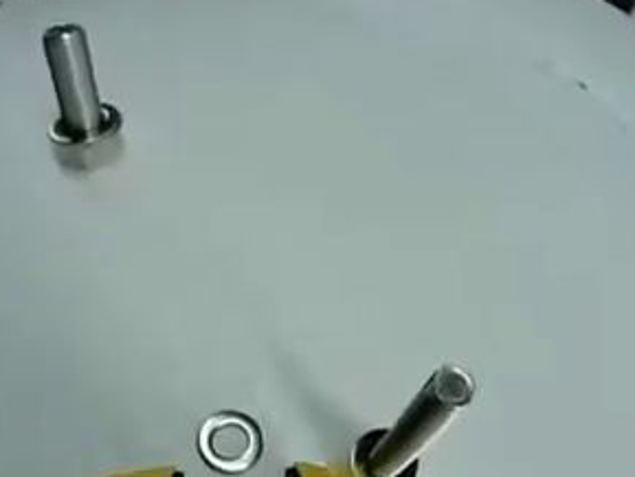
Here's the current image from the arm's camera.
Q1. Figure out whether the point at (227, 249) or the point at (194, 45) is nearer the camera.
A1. point at (227, 249)

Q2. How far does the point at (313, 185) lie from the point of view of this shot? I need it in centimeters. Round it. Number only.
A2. 20

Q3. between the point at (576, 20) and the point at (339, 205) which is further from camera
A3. point at (576, 20)

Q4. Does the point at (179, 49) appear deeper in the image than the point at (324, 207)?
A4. Yep

